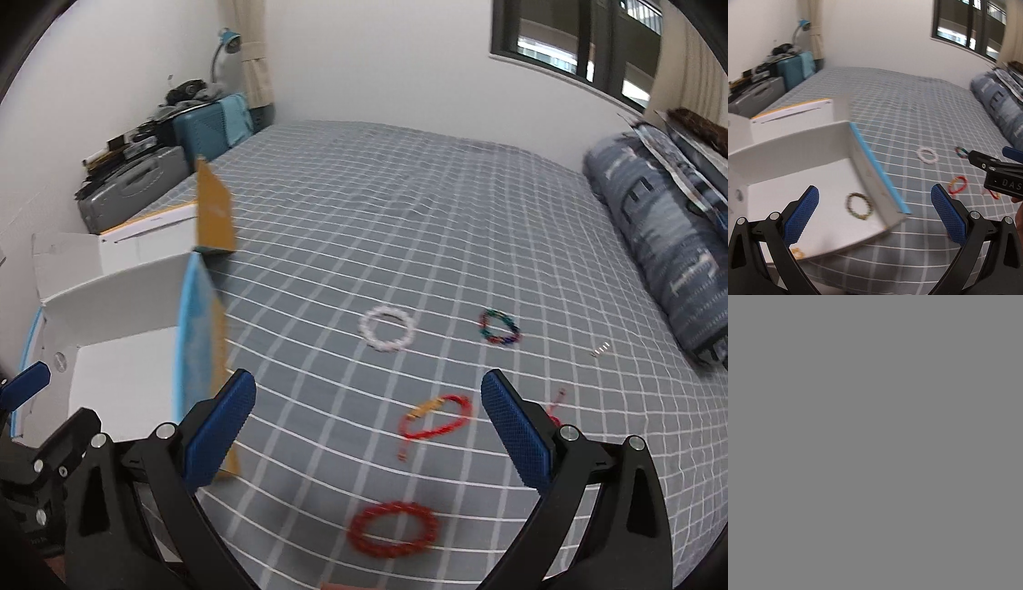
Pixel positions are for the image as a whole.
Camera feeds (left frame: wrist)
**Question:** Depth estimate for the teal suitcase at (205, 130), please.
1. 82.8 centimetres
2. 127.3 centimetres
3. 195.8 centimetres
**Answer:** 1. 82.8 centimetres

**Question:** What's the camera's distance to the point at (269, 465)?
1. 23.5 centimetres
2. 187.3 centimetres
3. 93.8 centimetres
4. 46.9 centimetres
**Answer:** 1. 23.5 centimetres

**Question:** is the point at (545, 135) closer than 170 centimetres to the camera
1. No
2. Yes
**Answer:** 2. Yes

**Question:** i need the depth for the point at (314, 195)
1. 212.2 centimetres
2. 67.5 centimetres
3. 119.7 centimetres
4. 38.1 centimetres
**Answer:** 2. 67.5 centimetres

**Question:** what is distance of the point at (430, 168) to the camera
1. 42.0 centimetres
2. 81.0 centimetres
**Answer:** 2. 81.0 centimetres

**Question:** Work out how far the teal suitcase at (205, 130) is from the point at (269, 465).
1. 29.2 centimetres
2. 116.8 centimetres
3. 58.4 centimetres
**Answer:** 2. 116.8 centimetres

